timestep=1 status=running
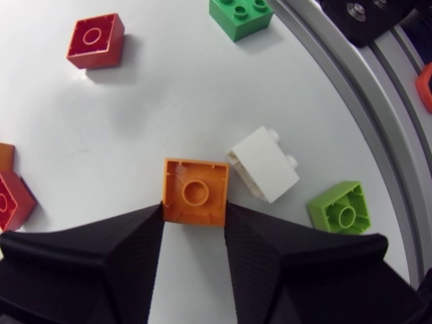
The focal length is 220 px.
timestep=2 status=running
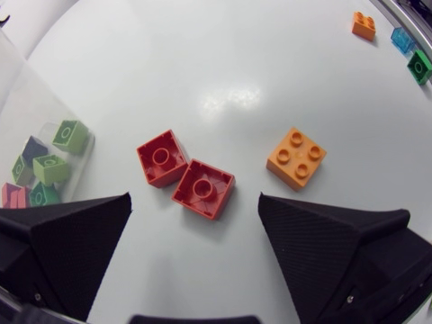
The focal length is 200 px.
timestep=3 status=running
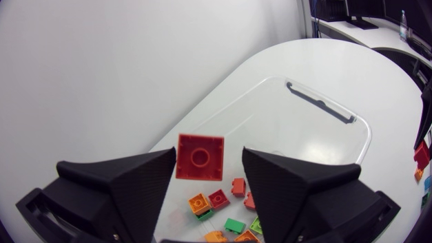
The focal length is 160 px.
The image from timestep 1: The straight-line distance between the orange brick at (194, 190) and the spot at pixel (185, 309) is 0.086 m.
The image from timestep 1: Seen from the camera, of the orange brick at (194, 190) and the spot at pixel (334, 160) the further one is the spot at pixel (334, 160).
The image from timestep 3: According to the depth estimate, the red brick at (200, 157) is 0.100 m from the camera.
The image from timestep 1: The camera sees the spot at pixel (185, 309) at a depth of 0.126 m.
